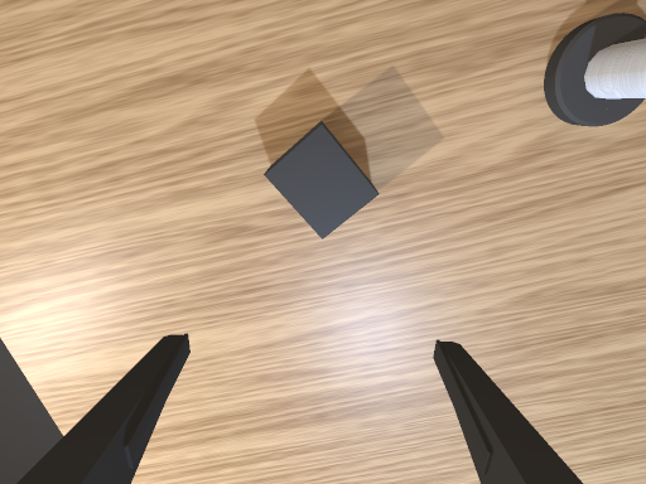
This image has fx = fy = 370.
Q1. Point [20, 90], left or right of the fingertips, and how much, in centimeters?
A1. Left: 27.0 centimeters

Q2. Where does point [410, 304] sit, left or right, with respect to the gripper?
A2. Right

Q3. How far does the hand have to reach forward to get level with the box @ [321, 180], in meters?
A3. Approx. 0.234 meters

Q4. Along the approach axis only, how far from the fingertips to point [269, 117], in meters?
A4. Approx. 0.286 meters

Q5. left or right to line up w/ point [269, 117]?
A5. Left

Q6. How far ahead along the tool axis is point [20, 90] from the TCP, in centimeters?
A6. Approx. 28.6 centimeters

